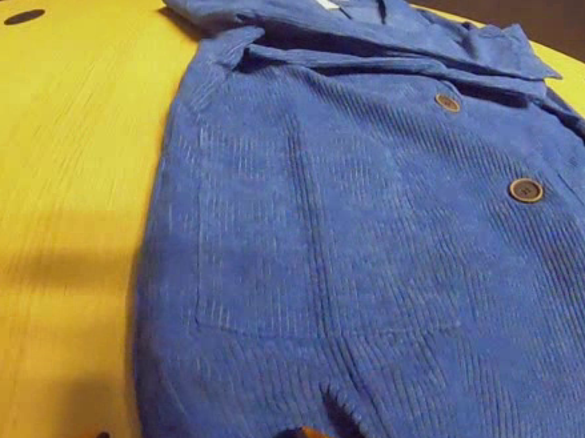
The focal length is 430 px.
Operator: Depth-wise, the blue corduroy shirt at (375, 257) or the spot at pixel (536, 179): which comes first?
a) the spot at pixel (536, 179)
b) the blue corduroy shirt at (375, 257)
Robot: b
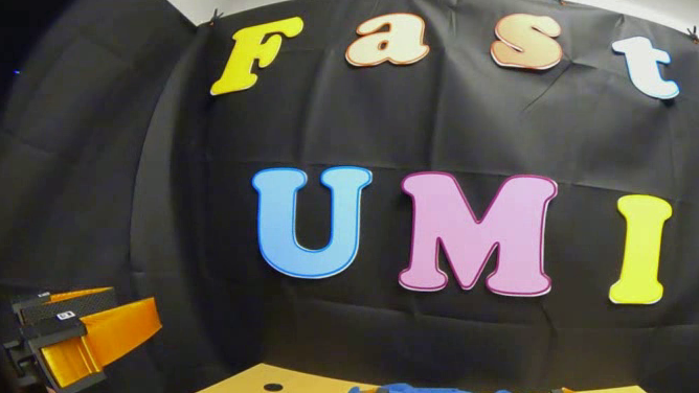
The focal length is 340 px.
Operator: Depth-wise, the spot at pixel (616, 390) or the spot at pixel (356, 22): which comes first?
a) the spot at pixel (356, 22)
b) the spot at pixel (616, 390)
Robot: b
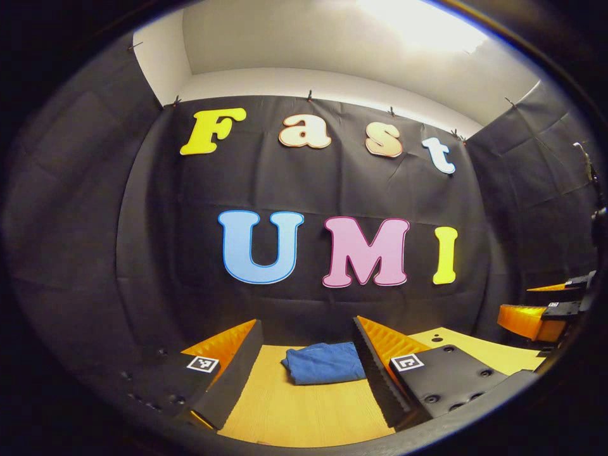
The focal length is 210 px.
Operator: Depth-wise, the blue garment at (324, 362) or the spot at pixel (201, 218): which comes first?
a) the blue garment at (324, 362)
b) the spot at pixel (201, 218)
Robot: a
